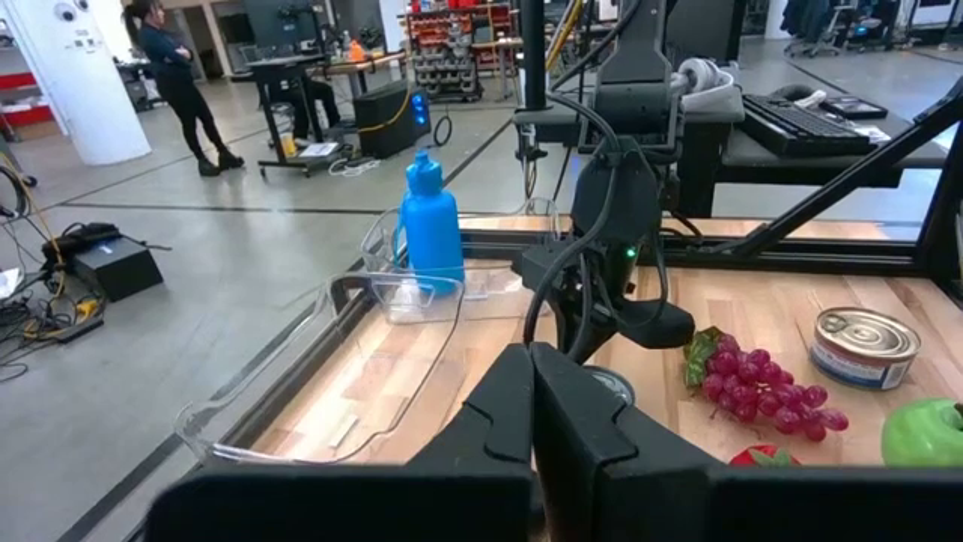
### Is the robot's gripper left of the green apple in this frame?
Yes

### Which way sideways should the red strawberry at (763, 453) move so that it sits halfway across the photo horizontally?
Left

